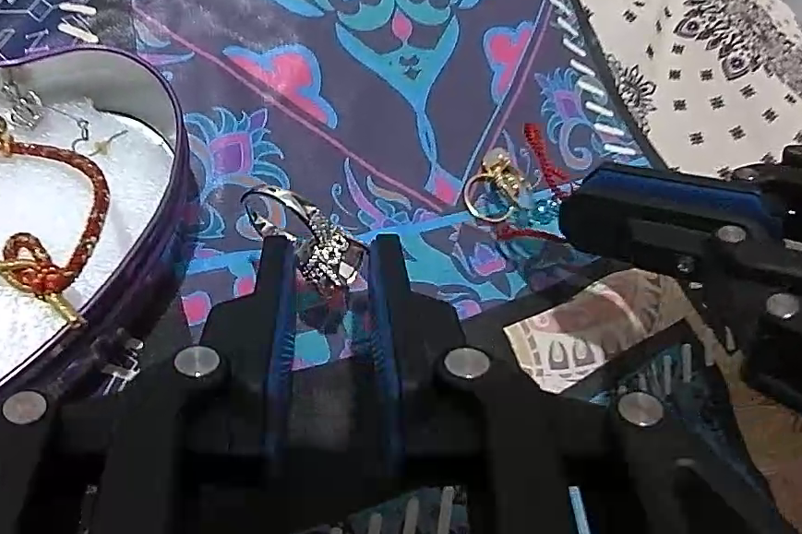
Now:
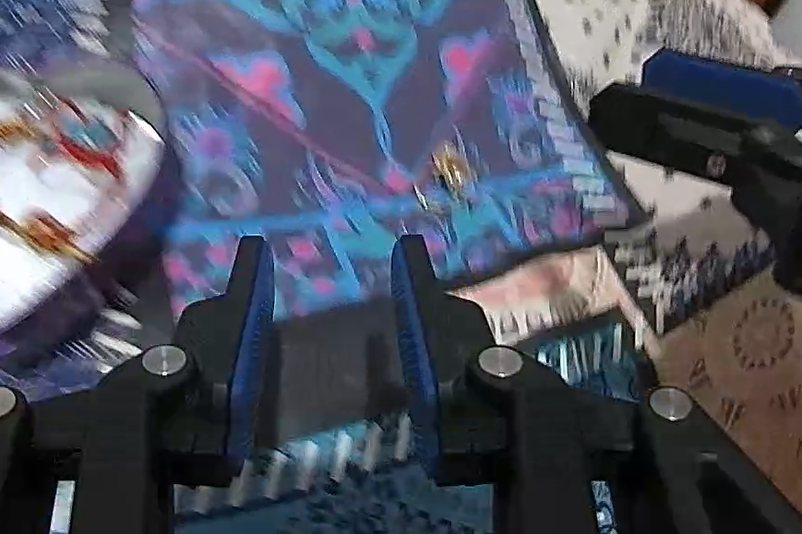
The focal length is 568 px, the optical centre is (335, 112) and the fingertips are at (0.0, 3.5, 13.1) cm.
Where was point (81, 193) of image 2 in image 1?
[73, 219]
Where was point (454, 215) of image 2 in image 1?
[511, 230]
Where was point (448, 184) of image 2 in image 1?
[502, 195]
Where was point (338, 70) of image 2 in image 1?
[373, 63]
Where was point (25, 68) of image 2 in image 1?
[0, 62]
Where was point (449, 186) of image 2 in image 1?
[503, 197]
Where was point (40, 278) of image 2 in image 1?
[24, 330]
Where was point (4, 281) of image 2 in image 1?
out of view
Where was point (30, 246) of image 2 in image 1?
[12, 289]
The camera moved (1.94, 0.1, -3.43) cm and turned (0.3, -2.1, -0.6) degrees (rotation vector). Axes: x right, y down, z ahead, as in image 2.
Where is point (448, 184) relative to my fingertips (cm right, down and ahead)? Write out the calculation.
In image 1: (502, 195)
Lens distortion: small
With the camera's turn undone = (502, 195) rotated by (-0.3, 2.1, 0.6) degrees = (524, 201)
Shift in x = 524 − 448 = 76 px
Pixels from centre = 524 − 335 = 189 px
Depth = (focal length × move right − pixels from centre × move ahead) ÷ shift = (568 × 1.94 − 189 × (-3.43)) ÷ 76 = (1101.92 − (-648.27)) ÷ 76 = 1750.19 ÷ 76 = 23.0 cm
Right of the camera ≈ 4.7 cm
Down from the camera ≈ 3.0 cm
Offset = (right, down, depth) − fingertips = (4.7, 3.0, 23.0) − (0.0, 3.5, 13.1) = (4.7, -0.5, 9.9) cm
Between the fingers? no
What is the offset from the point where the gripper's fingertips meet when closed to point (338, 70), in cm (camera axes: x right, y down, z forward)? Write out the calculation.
In image 1: (373, 63)
Lens distortion: small
With the camera's turn undone = (373, 63) rotated by (-0.3, 2.1, 0.6) degrees = (394, 66)
Shift in x = 394 − 338 = 56 px
Pixels from centre = 394 − 335 = 59 px
Depth = (focal length × move right − pixels from centre × move ahead) ÷ shift = (568 × 1.94 − 59 × (-3.43)) ÷ 56 = (1101.92 − (-202.37)) ÷ 56 = 1304.29 ÷ 56 = 23.3 cm
Right of the camera = (x − centre x) × depth ÷ focal length = (338 − 335) × 23.3 ÷ 568 = 0.1 cm
Down from the camera = (y − centre y) × depth ÷ focal length = (70 − 112) × 23.3 ÷ 568 = -1.7 cm
Offset = (right, down, depth) − fingertips = (0.1, -1.7, 23.3) − (0.0, 3.5, 13.1) = (0.1, -5.2, 10.2) cm
Between the fingers? no
